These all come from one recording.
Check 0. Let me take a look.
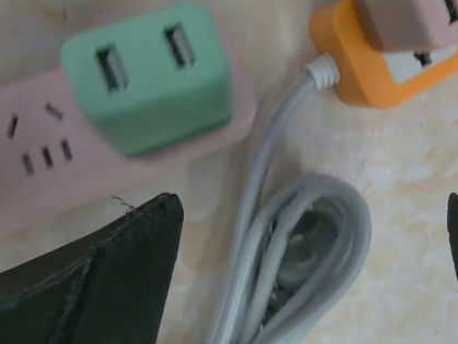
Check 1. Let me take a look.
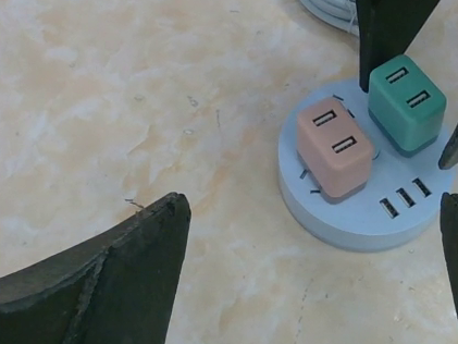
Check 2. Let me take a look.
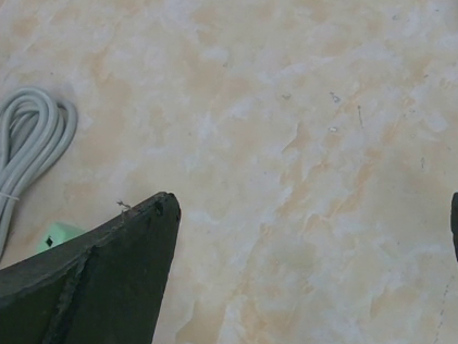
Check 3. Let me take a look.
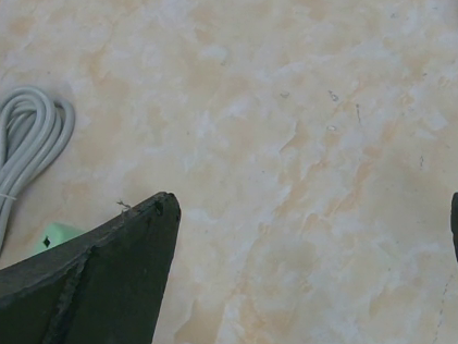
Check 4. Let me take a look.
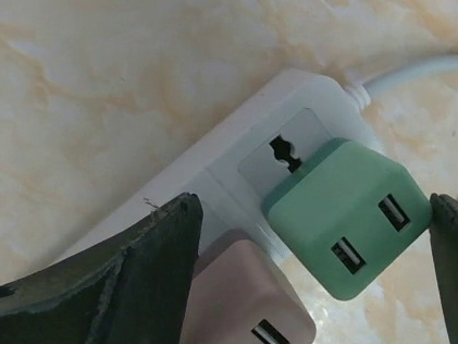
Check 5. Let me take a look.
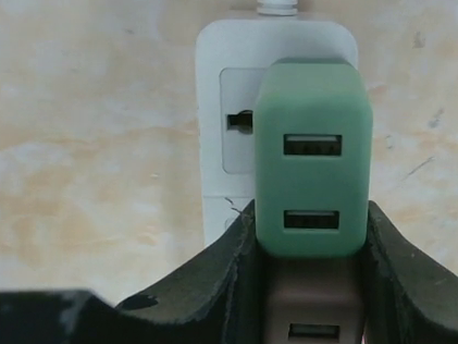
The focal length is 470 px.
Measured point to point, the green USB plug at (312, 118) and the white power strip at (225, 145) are forty-seven millimetres apart.
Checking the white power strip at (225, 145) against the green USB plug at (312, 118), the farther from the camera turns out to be the white power strip.
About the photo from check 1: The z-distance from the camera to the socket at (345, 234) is two hundred fifty-eight millimetres.
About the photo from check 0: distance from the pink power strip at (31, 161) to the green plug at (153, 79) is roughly sixty-five millimetres
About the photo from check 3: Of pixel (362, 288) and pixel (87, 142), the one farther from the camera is pixel (87, 142).
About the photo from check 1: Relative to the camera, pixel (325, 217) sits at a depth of two hundred fifty-seven millimetres.
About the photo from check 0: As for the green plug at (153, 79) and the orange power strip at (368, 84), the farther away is the orange power strip.
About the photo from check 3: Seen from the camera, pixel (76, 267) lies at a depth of ninety-five millimetres.
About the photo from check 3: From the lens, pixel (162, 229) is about one hundred forty-one millimetres away.
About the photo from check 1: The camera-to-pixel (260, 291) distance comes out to two hundred seventy-four millimetres.
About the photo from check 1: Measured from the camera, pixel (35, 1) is four hundred four millimetres away.
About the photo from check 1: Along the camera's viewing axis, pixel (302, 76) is three hundred thirty-eight millimetres out.
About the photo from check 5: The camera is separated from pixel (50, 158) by one hundred eighty-nine millimetres.
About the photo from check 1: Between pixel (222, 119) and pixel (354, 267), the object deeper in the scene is pixel (222, 119).
